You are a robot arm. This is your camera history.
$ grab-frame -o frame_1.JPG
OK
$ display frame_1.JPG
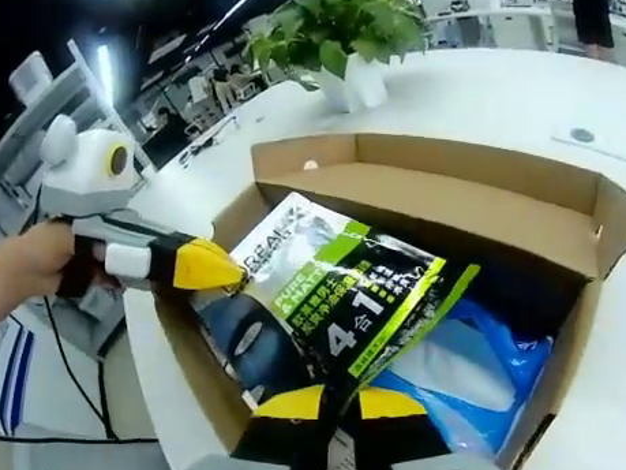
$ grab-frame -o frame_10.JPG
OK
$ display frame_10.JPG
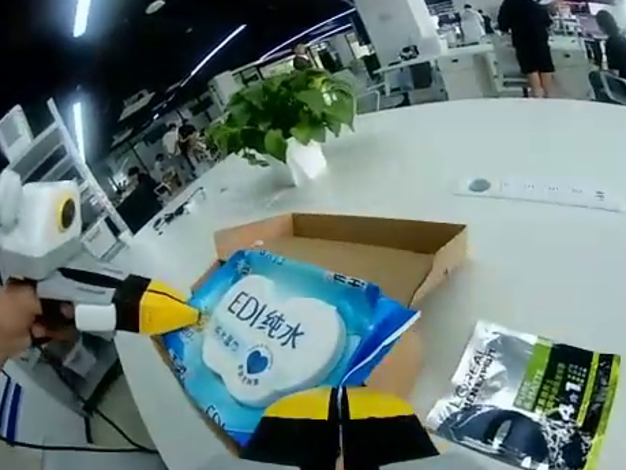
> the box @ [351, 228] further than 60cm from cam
nope
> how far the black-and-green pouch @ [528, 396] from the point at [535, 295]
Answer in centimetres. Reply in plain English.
Taking depth into account, the black-and-green pouch @ [528, 396] and the point at [535, 295] are 11.3cm apart.
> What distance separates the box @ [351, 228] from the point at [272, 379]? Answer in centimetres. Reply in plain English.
The box @ [351, 228] and the point at [272, 379] are 29.8cm apart.
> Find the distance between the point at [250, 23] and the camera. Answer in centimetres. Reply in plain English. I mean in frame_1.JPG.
The point at [250, 23] appears at a camera distance of 508.4cm.
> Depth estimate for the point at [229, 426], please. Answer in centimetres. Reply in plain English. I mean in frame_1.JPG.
The point at [229, 426] has a depth from the camera of 12.4cm.
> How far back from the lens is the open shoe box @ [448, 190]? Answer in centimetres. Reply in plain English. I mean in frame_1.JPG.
The open shoe box @ [448, 190] appears at a camera distance of 21.6cm.
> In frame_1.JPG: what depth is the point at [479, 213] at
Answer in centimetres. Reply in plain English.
From the lens, the point at [479, 213] is about 15.4cm away.
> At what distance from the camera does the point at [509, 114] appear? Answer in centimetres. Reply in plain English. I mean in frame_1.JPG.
The z-distance from the camera to the point at [509, 114] is 34.4cm.
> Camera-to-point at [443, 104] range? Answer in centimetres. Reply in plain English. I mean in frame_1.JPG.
Measured from the camera, the point at [443, 104] is 44.8cm away.
